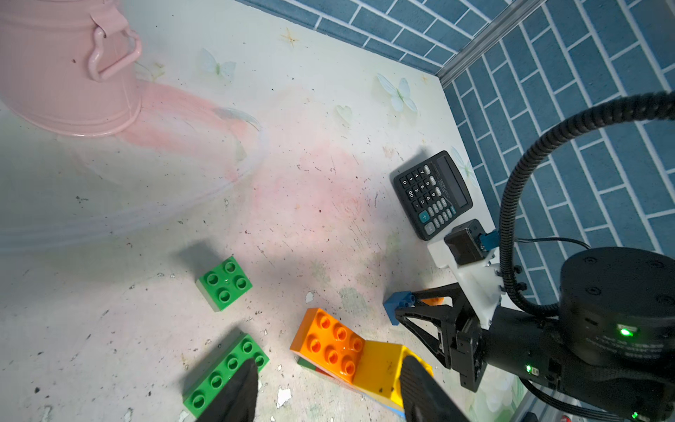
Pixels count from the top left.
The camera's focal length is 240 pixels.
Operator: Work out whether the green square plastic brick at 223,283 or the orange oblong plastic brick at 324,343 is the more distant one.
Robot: Looks like the green square plastic brick.
